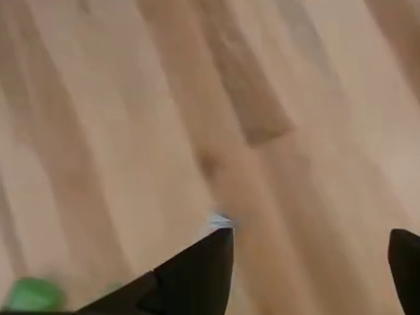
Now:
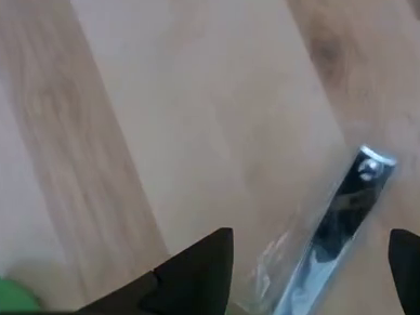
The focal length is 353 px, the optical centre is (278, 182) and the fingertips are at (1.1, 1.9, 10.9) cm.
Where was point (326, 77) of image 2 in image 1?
[207, 177]
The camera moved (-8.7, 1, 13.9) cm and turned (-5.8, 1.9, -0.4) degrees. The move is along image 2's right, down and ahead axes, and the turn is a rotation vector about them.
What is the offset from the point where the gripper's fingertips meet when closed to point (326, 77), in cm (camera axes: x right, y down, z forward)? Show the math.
In image 1: (207, 177)
Lens distortion: small
Without the rotation = (207, 177) rotated by (5.8, -1.9, 0.4) degrees = (194, 140)
Shift in x = 194 − 326 = -132 px
Pixels from centre = 194 − 278 = -84 px
Depth = (focal length × move right − pixels from centre × move ahead) ÷ shift = (353 × (-8.7) − (-84) × 13.9) ÷ (-132) = (-3071.1 − (-1167.6)) ÷ (-132) = -1903.5 ÷ (-132) = 14.4 cm
Right of the camera = (x − centre x) × depth ÷ focal length = (326 − 278) × 14.4 ÷ 353 = 2.0 cm
Down from the camera = (y − centre y) × depth ÷ focal length = (77 − 182) × 14.4 ÷ 353 = -4.3 cm
Offset = (right, down, depth) − fingertips = (2.0, -4.3, 14.4) − (1.1, 1.9, 10.9) = (0.9, -6.2, 3.5) cm
Between the fingers? no
